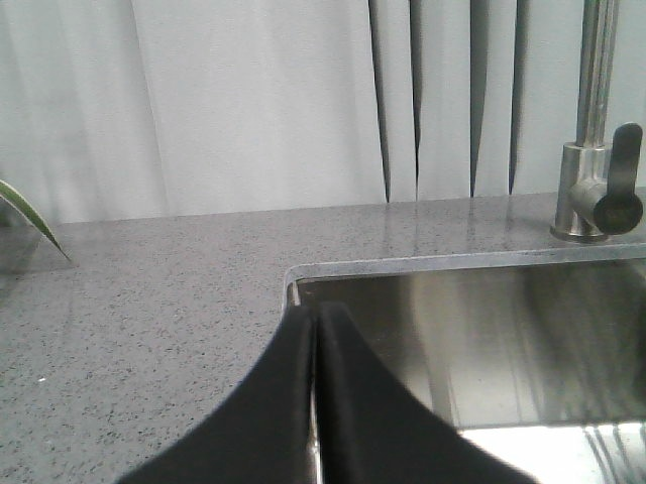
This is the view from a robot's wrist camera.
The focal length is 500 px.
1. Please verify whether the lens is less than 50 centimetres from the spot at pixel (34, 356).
Yes
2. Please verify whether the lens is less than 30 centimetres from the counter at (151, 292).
No
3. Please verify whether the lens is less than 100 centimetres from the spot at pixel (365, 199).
Yes
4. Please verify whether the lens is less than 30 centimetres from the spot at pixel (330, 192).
No
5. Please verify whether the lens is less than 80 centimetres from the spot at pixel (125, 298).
Yes
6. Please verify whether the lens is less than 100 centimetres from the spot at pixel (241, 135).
Yes
